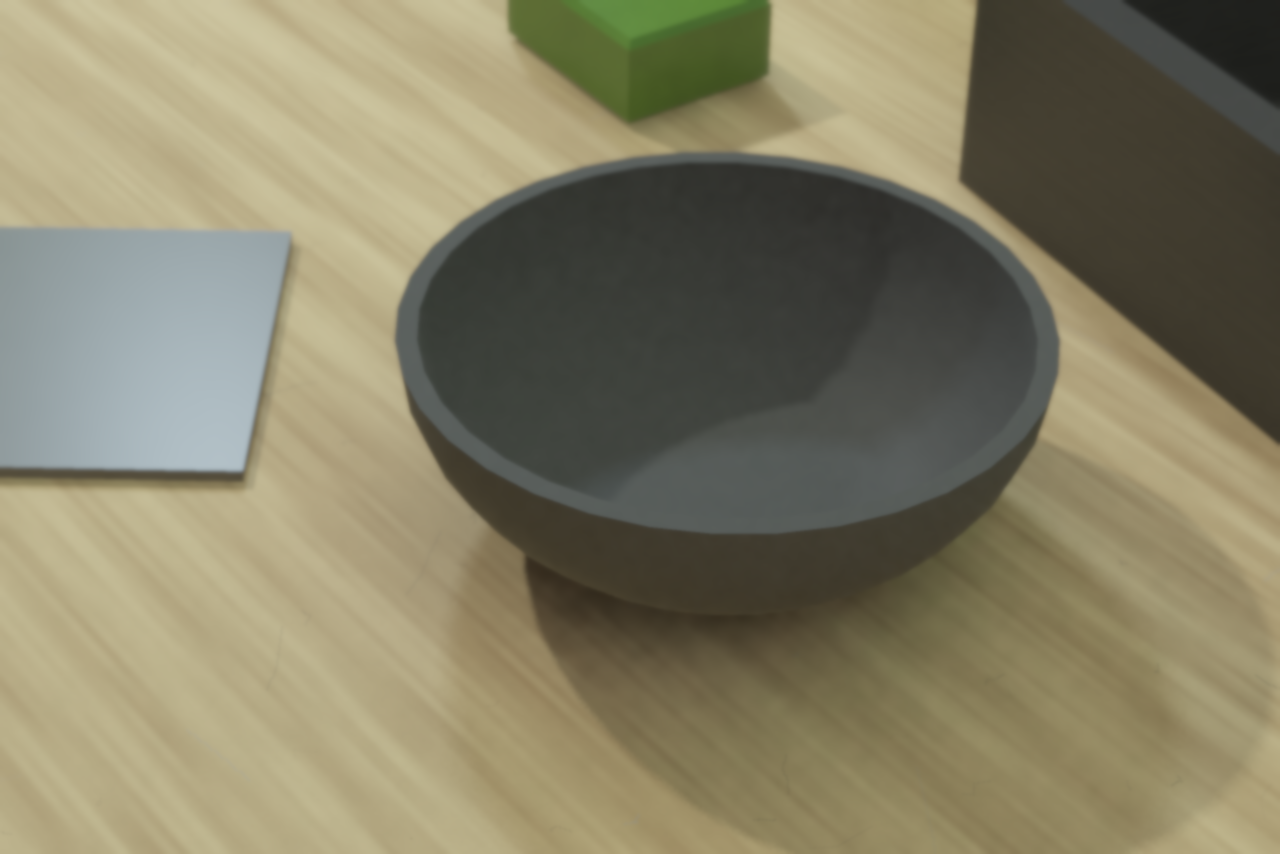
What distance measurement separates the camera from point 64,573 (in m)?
0.363

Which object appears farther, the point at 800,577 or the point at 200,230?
the point at 200,230

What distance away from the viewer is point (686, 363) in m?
0.394

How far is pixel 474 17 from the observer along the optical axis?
0.489 m

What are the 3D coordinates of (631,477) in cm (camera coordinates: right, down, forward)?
(-0.1, 0.7, 37.5)

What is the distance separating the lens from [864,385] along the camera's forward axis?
0.388 m

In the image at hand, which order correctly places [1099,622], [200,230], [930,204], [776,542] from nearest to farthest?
[776,542], [1099,622], [930,204], [200,230]

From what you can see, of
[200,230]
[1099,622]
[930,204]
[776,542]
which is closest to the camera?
[776,542]

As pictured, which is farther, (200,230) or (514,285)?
(200,230)

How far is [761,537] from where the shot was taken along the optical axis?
1.060ft

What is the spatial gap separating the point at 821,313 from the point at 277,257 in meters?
0.089

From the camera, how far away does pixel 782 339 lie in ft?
1.294

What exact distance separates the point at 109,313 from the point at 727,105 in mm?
118

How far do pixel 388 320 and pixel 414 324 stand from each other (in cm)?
5.5

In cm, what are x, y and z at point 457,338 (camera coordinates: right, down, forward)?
(-2.5, -1.2, 37.3)

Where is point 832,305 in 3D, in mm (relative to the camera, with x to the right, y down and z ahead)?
(28, -18, 393)

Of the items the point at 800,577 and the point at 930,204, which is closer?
the point at 800,577

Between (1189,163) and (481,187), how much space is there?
0.389 ft

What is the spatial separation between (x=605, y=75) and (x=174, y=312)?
0.092 meters

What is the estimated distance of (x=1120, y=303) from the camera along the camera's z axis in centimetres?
41.4

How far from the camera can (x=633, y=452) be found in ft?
1.244

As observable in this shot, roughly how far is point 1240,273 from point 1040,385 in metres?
0.054

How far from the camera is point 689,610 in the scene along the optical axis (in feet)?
1.124
